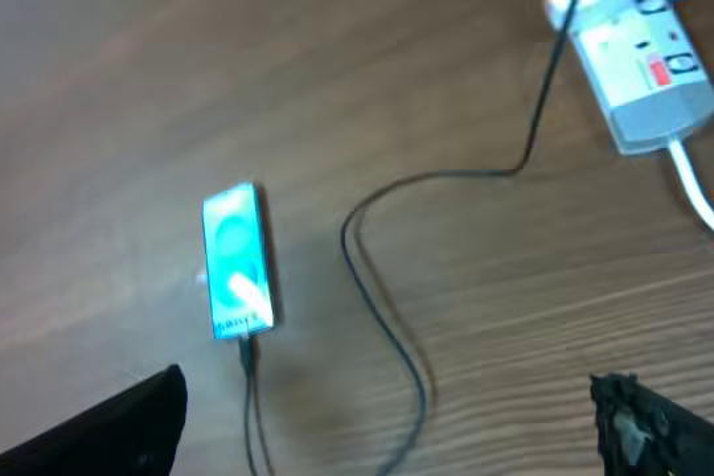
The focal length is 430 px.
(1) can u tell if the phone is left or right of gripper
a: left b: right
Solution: a
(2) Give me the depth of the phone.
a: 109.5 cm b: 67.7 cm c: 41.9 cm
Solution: c
